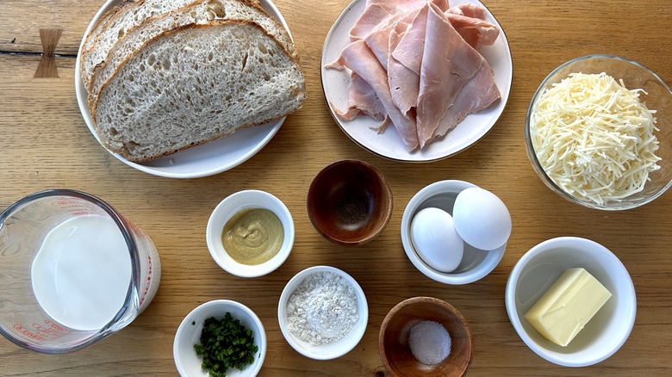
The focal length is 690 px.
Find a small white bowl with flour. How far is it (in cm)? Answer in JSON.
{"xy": [322, 312], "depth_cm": 58.9}
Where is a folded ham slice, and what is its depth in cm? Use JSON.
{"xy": [380, 86], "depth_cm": 62.6}
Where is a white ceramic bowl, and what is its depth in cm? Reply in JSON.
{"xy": [542, 280], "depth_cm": 62.2}
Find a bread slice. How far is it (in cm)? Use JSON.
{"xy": [196, 89], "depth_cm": 60.7}
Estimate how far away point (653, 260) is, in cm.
63.5
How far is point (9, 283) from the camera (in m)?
0.582
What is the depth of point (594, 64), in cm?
62.5
